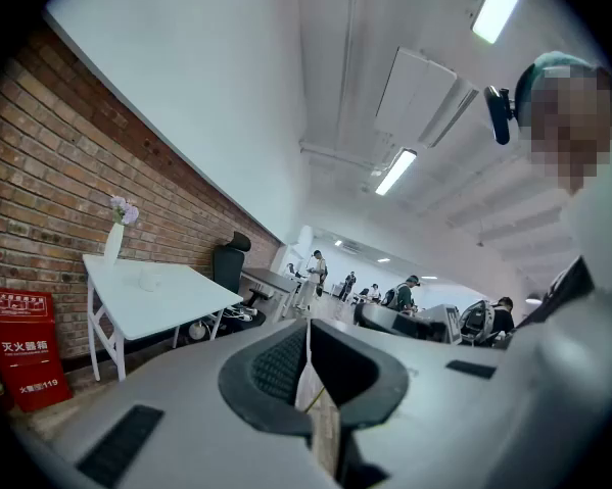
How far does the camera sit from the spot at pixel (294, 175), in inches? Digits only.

98.0

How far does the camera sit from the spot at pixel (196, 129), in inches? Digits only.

25.5

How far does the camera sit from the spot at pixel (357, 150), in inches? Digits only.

91.0

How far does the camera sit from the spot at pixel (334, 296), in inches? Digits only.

212.0

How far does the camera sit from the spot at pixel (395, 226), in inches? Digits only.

143.4

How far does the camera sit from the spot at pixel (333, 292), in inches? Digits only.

210.5

